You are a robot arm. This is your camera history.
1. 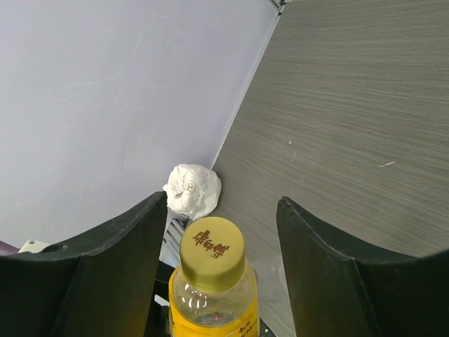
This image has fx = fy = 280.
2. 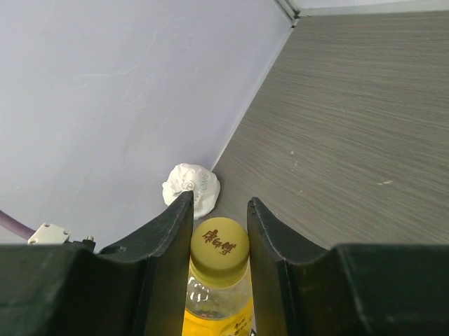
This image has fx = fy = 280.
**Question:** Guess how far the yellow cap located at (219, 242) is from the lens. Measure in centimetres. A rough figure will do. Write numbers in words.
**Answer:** Thirteen centimetres.

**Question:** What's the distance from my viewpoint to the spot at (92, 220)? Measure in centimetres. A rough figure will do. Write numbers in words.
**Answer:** Seventy-four centimetres.

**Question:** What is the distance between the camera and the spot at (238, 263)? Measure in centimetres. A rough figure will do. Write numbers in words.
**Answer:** Twelve centimetres.

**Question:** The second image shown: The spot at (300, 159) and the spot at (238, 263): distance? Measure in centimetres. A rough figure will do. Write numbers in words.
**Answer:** Fifty-one centimetres.

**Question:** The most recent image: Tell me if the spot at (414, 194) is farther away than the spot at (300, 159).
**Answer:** No.

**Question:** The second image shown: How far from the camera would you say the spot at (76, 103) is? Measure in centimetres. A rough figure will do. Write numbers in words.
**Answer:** Sixty-one centimetres.

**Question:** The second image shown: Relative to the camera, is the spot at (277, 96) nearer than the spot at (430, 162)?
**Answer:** No.

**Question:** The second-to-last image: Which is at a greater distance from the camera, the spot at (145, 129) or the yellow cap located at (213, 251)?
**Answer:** The spot at (145, 129).

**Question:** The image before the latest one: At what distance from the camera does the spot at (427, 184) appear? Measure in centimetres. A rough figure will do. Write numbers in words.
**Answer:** Forty-one centimetres.

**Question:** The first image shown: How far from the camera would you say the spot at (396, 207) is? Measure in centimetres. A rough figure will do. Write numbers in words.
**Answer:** Forty-three centimetres.

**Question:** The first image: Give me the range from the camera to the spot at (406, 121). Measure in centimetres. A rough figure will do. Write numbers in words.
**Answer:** Forty-five centimetres.

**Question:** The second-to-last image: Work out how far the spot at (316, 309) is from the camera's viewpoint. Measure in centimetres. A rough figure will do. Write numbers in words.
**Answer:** Eight centimetres.

